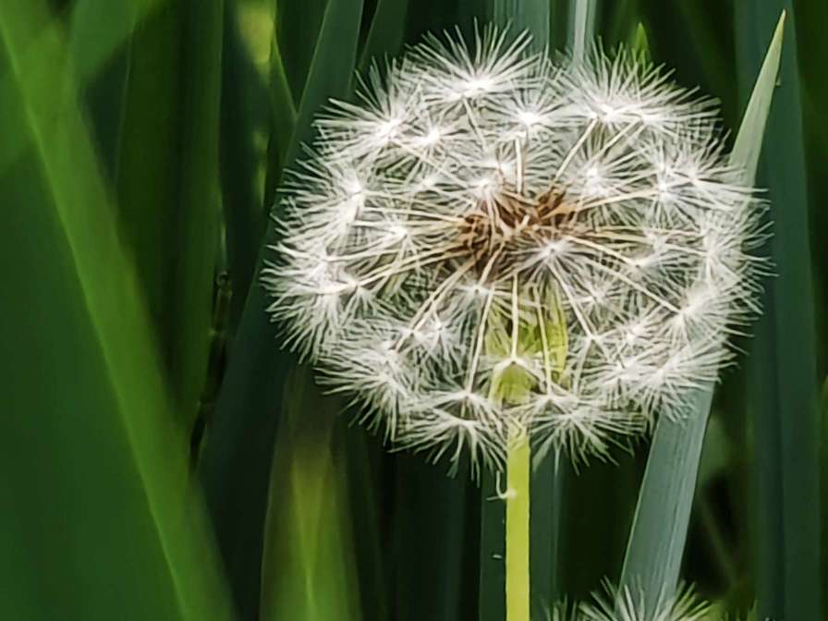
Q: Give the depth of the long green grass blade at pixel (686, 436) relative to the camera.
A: roughly 16.6 centimeters
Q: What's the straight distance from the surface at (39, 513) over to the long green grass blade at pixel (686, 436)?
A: roughly 7.0 centimeters
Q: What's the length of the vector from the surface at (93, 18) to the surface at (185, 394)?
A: roughly 4.1 centimeters
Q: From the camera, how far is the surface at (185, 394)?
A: roughly 18.8 centimeters
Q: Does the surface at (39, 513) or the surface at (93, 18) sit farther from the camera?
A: the surface at (93, 18)
